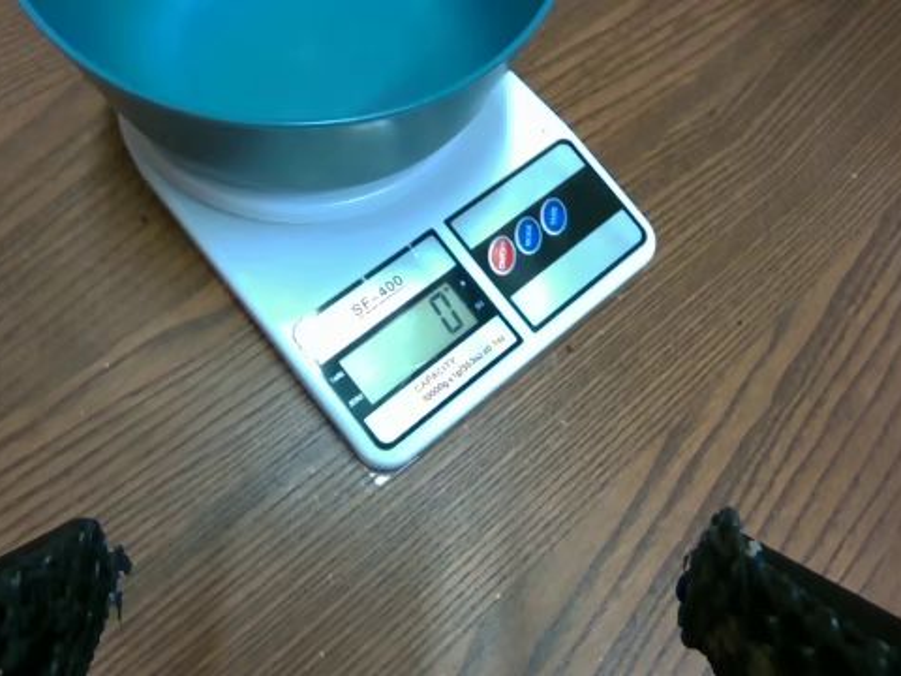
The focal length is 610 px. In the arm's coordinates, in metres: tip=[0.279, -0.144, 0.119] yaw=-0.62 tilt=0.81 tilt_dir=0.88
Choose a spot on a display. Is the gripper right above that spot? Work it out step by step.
Display: at (436, 320)
Going straight down, the gripper lands at: (381, 558)
Gap right in the picture ≈ 0.018 m
Gap up in the picture ≈ 0.083 m
Picture right, in the arm's axes = (cos(yaw), sin(yaw)) = (cos(-0.62), sin(-0.62)) = (0.814, -0.581)
Picture up, in the arm's axes = (-sin(yaw), cos(yaw)) = (0.581, 0.814)
Move = gap right * picture right + gap up * picture up = 0.018 * (0.814, -0.581) + 0.083 * (0.581, 0.814) = (0.063, 0.057) m
Goal = tip + move = (0.279, -0.144) + (0.063, 0.057) = (0.342, -0.087) m
Length of the move = sqrt(0.063^2 + 0.057^2) = 0.085 m
Lined up (within 0.02 m)? 0.085 >= 0.02, so no
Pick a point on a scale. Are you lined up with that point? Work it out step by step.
Scale: at (412, 280)
Going straight down, the gripper lands at: (381, 558)
Gap right in the picture ≈ 0.009 m
Gap up in the picture ≈ 0.098 m
Picture right, in the arm's axes = (cos(yaw), sin(yaw)) = (cos(-0.62), sin(-0.62)) = (0.814, -0.581)
Picture up, in the arm's axes = (-sin(yaw), cos(yaw)) = (0.581, 0.814)
Move = gap right * picture right + gap up * picture up = 0.009 * (0.814, -0.581) + 0.098 * (0.581, 0.814) = (0.064, 0.075) m
Goal = tip + move = (0.279, -0.144) + (0.064, 0.075) = (0.343, -0.069) m
Length of the move = sqrt(0.064^2 + 0.075^2) = 0.099 m
Lined up (within 0.02 m)? 0.099 >= 0.02, so no
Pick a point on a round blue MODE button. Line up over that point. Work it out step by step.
Round blue MODE button: at (528, 233)
Going straight down, the gripper lands at: (381, 558)
Gap right in the picture ≈ 0.055 m
Gap up in the picture ≈ 0.121 m
Picture right, in the arm's axes = (cos(yaw), sin(yaw)) = (cos(-0.62), sin(-0.62)) = (0.814, -0.581)
Picture up, in the arm's axes = (-sin(yaw), cos(yaw)) = (0.581, 0.814)
Move = gap right * picture right + gap up * picture up = 0.055 * (0.814, -0.581) + 0.121 * (0.581, 0.814) = (0.115, 0.067) m
Goal = tip + move = (0.279, -0.144) + (0.115, 0.067) = (0.394, -0.077) m
Length of the move = sqrt(0.115^2 + 0.067^2) = 0.133 m
Already lined up (within 0.02 m)? 0.133 >= 0.02, so no
